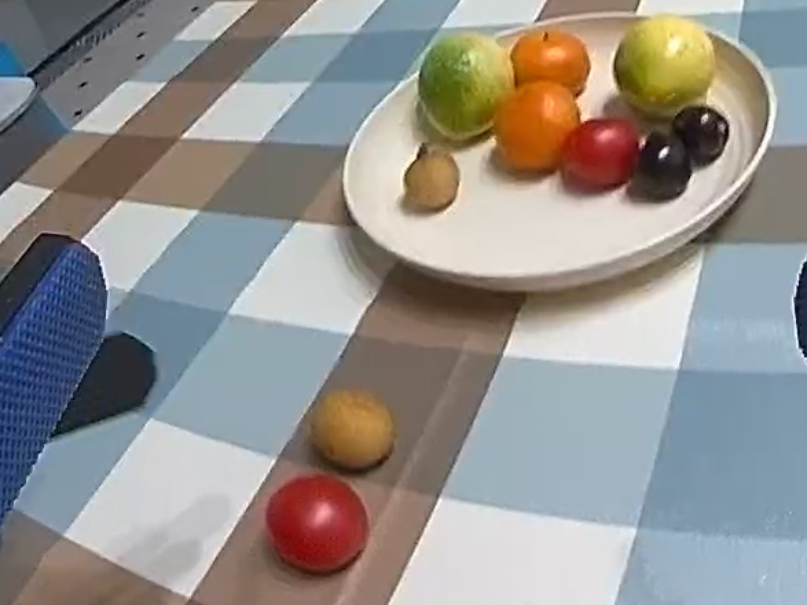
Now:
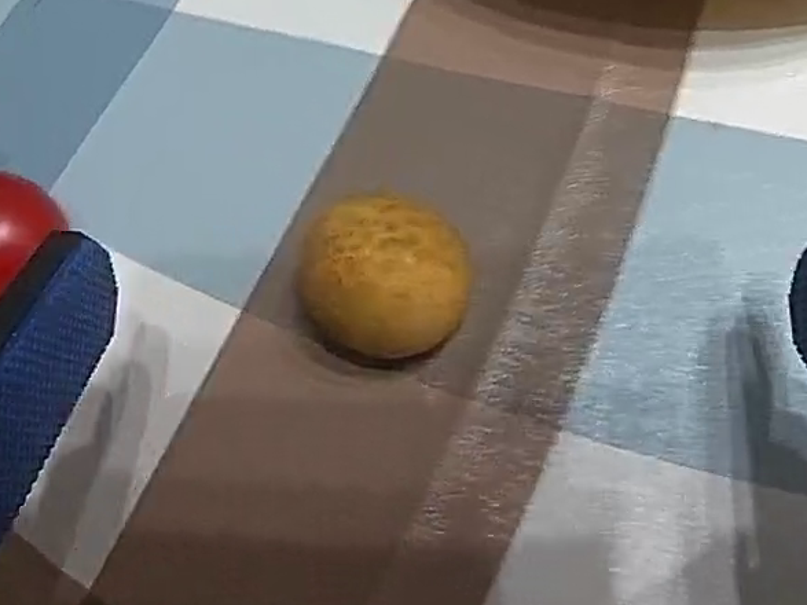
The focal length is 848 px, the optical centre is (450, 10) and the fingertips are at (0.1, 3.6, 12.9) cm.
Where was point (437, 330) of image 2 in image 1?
[379, 452]
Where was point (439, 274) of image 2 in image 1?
[378, 422]
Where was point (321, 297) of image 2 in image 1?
[320, 436]
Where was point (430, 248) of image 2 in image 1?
[374, 409]
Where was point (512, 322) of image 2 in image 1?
[416, 452]
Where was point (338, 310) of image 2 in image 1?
[329, 439]
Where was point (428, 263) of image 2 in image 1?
[373, 416]
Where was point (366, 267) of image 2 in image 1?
[343, 415]
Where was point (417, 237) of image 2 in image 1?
[367, 404]
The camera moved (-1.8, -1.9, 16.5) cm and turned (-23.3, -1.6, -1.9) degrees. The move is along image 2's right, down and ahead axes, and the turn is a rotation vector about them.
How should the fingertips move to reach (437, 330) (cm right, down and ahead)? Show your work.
In image 1: (379, 452)
Lens distortion: too large to triangulate
Depth by eye ≈ 13.7 cm
Right of the camera ≈ -0.2 cm
Down from the camera ≈ 5.4 cm
From the fingertips = (right, down, depth) - fingertips = (-0.2, 5.4, 13.7) - (0.1, 3.6, 12.9) = (-0.3, 1.8, 0.8) cm
Between the fingers? no
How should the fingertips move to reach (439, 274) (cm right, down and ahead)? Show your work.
In image 1: (378, 422)
Lens distortion: too large to triangulate
Depth by eye ≈ 13.6 cm
Right of the camera ≈ -0.2 cm
Down from the camera ≈ 4.4 cm
From the fingertips = (right, down, depth) - fingertips = (-0.2, 4.4, 13.6) - (0.1, 3.6, 12.9) = (-0.3, 0.8, 0.7) cm
Between the fingers? yes
